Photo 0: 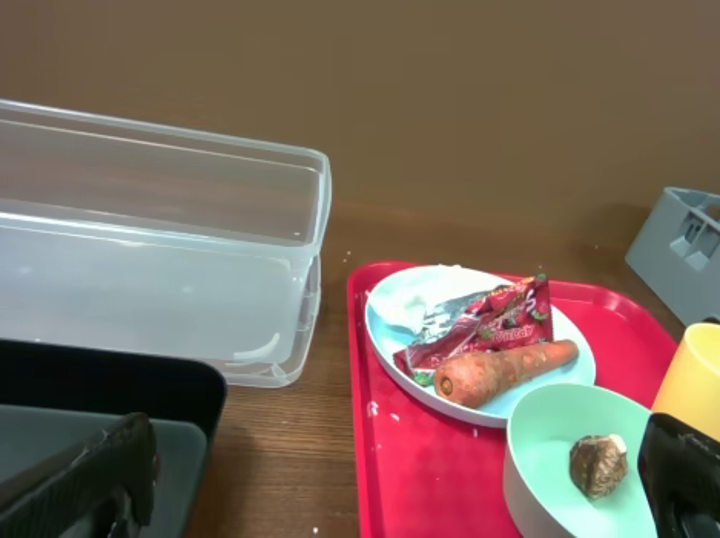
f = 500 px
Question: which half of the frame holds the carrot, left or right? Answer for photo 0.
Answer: right

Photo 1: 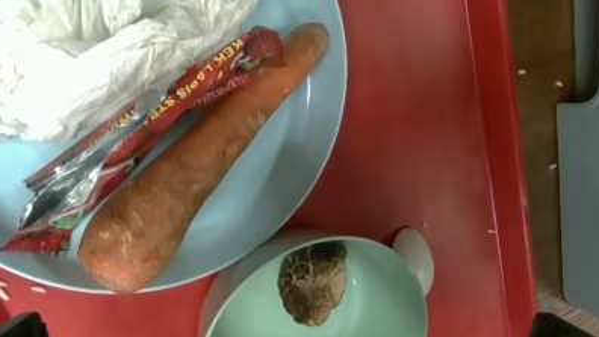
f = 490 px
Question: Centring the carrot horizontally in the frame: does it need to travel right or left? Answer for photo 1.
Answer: right

